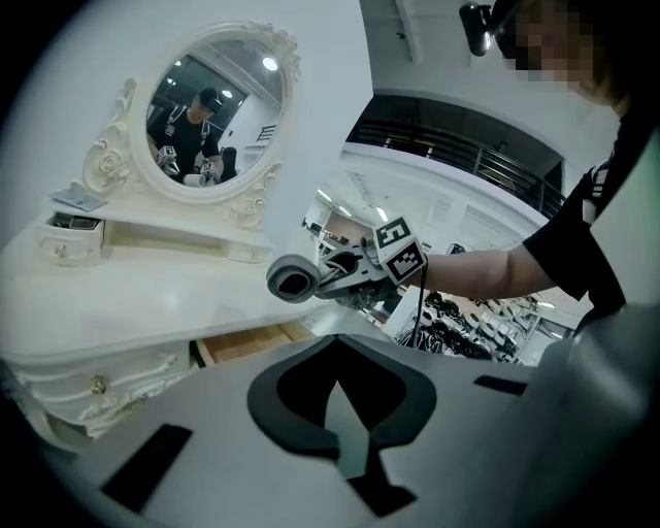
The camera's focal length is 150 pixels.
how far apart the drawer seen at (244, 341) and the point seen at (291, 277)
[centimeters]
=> 36.4 cm.
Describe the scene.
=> A person in a black short-sleeved top stands at an ornate white dressing table, with a hand-held gripper device at the end of their arm. The table has a mirror and drawers. Behind is a bright white indoor space with a dark-railed balcony above.
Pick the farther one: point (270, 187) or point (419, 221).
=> Point (419, 221).
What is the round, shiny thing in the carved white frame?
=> It is a mirror.
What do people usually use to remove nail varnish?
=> Nail varnish remover, such as acetone
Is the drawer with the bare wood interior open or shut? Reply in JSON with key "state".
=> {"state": "open"}
